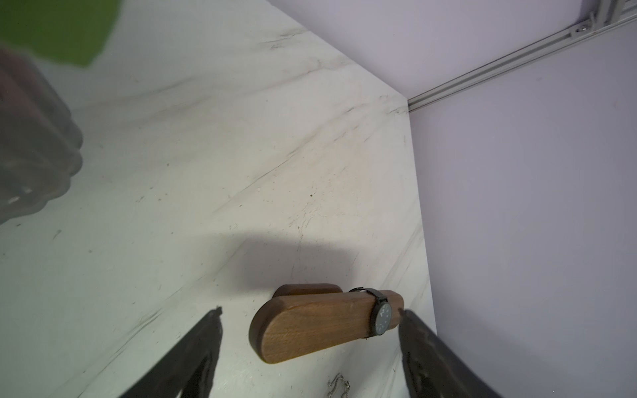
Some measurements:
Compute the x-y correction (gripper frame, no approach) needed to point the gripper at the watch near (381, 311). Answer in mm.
89 millimeters to the right and 168 millimeters down
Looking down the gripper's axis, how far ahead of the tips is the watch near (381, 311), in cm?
13.3 centimeters
